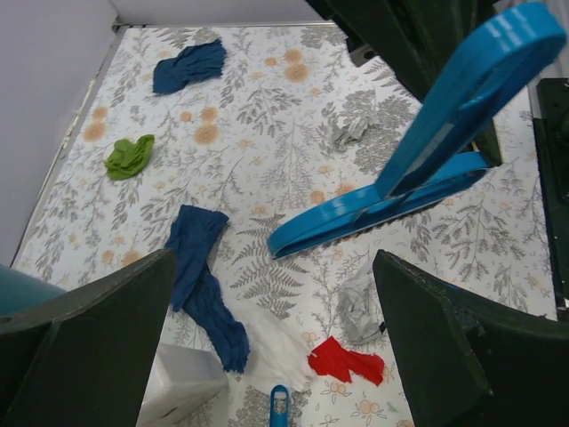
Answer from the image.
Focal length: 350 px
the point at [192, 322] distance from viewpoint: 433 mm.
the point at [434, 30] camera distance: 130 mm.
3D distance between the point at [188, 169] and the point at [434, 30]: 442 mm.
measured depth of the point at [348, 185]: 479 mm.
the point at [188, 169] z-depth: 528 mm.
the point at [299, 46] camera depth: 601 mm.
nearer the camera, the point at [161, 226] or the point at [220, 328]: The point at [220, 328].
